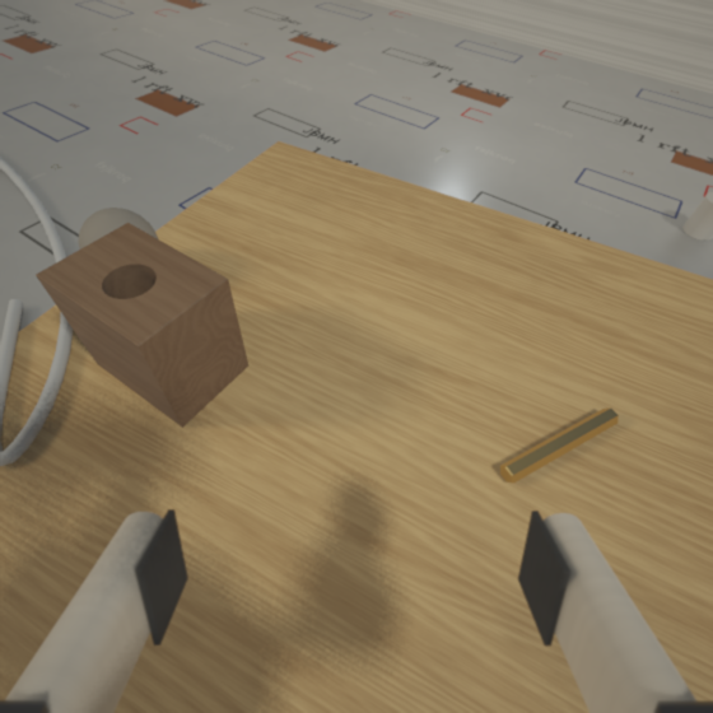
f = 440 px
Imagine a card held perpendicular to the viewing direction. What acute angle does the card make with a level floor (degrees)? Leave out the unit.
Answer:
38
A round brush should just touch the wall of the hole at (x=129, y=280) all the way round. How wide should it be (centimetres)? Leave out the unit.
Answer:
2.0
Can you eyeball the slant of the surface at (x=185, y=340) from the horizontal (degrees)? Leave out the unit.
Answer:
90
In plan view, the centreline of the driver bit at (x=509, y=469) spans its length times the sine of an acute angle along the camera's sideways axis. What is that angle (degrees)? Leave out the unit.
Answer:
58
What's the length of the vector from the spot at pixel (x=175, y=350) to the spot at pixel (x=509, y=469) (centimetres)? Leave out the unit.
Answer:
14.6
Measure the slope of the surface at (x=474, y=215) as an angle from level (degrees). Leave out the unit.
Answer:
0
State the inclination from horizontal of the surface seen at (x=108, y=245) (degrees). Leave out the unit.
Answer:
0
